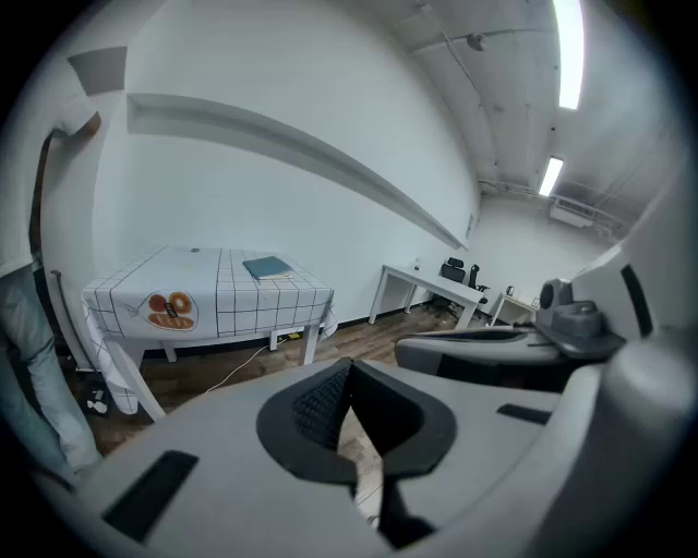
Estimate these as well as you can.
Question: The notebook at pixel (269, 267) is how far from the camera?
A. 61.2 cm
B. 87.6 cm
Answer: A. 61.2 cm

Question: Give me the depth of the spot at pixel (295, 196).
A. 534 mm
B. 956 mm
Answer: B. 956 mm

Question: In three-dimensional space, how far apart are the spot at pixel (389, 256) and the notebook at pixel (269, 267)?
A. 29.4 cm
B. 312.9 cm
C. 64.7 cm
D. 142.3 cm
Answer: D. 142.3 cm

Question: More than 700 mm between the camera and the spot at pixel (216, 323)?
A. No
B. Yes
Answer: A. No

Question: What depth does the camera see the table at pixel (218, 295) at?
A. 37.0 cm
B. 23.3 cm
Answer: A. 37.0 cm

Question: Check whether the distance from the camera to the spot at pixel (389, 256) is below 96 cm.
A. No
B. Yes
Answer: A. No

